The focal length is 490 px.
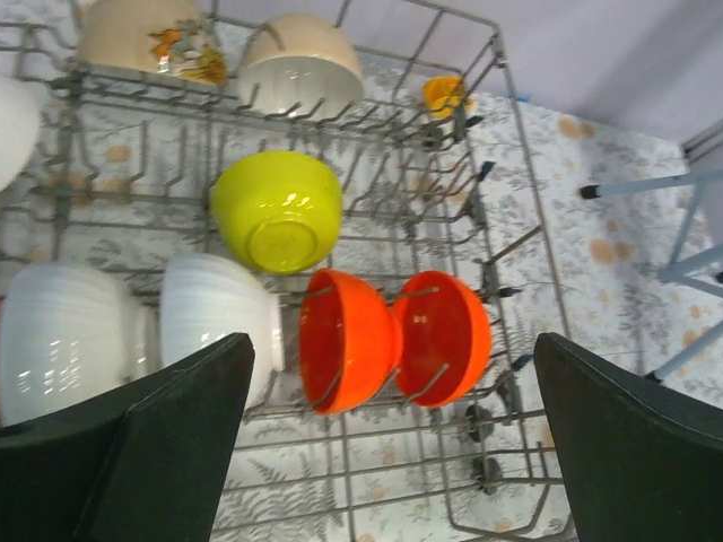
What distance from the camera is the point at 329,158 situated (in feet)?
1.791

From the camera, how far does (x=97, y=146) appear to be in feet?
1.541

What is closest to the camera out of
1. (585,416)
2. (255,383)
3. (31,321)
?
(585,416)

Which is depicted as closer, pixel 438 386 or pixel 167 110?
pixel 438 386

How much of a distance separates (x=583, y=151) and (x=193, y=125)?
1.760 ft

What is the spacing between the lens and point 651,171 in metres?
0.736

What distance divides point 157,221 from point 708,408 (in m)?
0.458

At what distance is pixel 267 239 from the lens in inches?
14.80

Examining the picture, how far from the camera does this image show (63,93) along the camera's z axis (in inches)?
18.82

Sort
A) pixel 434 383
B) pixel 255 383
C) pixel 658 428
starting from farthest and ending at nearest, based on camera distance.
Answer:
pixel 434 383, pixel 255 383, pixel 658 428

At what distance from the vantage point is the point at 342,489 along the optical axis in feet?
1.382

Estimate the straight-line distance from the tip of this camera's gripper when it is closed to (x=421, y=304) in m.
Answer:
0.270

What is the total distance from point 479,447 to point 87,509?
453 mm

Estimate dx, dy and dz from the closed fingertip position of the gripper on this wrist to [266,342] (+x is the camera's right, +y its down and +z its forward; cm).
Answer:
(-7.1, 2.5, 16.6)

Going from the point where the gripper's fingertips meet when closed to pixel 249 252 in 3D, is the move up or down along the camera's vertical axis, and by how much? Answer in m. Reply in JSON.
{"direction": "up", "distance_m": 0.034}

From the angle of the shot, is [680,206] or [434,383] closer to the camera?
[434,383]

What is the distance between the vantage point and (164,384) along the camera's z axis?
10.2 cm

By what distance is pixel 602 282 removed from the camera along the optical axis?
612mm

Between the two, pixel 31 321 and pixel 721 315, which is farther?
pixel 721 315

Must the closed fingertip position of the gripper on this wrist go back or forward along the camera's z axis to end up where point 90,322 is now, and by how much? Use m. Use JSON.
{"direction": "forward", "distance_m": 0.138}

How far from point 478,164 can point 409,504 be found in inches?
16.12

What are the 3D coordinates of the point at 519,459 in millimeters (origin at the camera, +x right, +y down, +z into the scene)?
(162, 193, 482)

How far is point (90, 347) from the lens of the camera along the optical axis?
28.2 cm

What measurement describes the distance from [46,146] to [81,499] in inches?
18.70

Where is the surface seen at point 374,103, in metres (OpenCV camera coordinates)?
(0.017, -0.206, 0.598)

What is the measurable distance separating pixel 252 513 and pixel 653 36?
0.712m

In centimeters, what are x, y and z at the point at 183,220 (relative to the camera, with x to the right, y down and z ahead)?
(-16.5, -4.7, 46.8)
